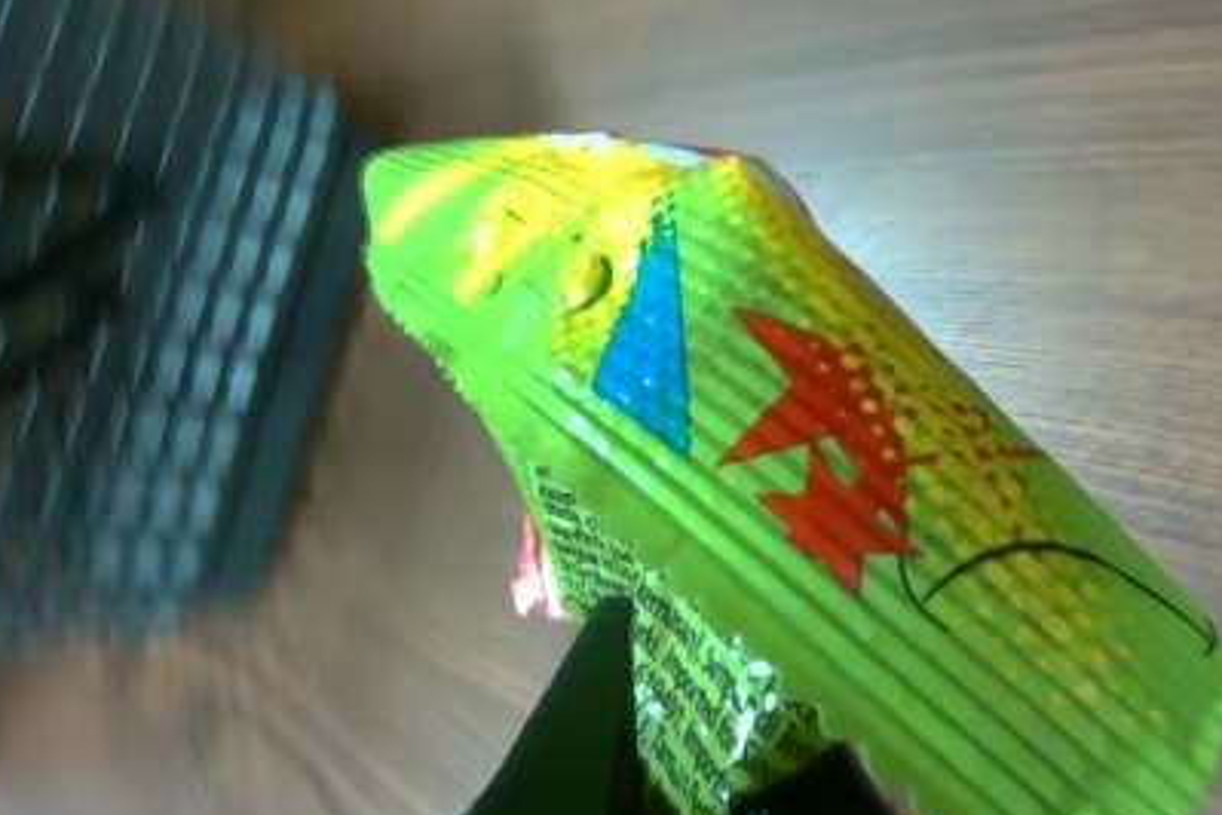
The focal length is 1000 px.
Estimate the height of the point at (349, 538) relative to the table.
approximately 0.0 cm

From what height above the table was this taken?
approximately 32.3 cm

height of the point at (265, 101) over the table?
approximately 9.1 cm

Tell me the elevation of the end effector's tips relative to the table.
approximately 24.5 cm

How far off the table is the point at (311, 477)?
approximately 0.0 cm

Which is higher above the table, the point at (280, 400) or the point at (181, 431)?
the point at (181, 431)

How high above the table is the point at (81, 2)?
approximately 19.7 cm

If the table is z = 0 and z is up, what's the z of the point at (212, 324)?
approximately 8.1 cm

